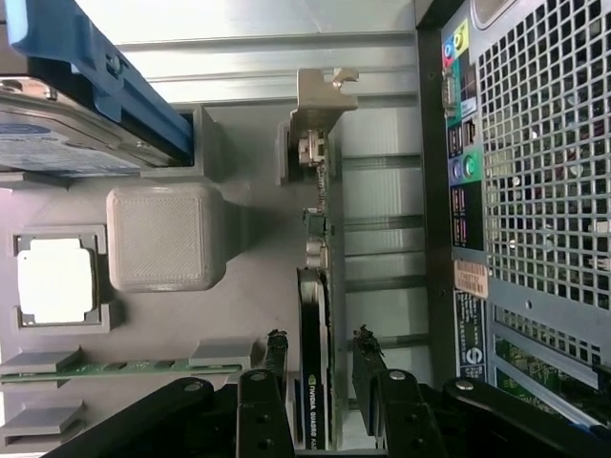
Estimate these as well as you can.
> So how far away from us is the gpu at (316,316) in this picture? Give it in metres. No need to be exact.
0.16 metres
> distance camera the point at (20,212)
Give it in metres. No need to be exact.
0.23 metres
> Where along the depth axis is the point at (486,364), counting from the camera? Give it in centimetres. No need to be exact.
23 centimetres
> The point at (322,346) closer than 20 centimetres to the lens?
yes
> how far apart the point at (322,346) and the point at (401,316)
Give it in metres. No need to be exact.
0.10 metres
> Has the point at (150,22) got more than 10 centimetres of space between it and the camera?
yes
